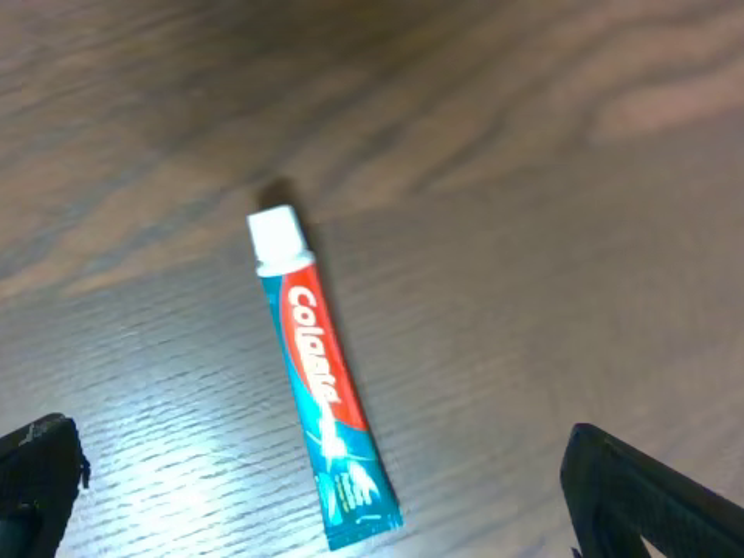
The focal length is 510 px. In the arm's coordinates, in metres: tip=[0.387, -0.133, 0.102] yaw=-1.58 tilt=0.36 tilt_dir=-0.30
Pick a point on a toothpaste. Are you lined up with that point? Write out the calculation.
Toothpaste: pixel (358, 502)
Going straight down, the gripper lands at: (289, 347)
Offset right in the image ~ 0.030 m
Offset up in the image ~ -0.069 m
Image right, in the arm's axes = (cos(yaw), sin(yaw)) = (cos(-1.58), sin(-1.58)) = (-0.009, -1.000)
Image up, in the arm's axes = (-sin(yaw), cos(yaw)) = (1.000, -0.009)
Move = offset right * image right + offset up * image up = 0.030 * (-0.009, -1.000) + (-0.069) * (1.000, -0.009) = (-0.069, -0.029) m
Goal = tip + move = (0.387, -0.133) + (-0.069, -0.029) = (0.318, -0.162) m
Distance to move = sqrt((-0.069)**2 + (-0.029)**2) = 0.075 m
Lined up (within 0.02 m)? 0.075 >= 0.02, so no
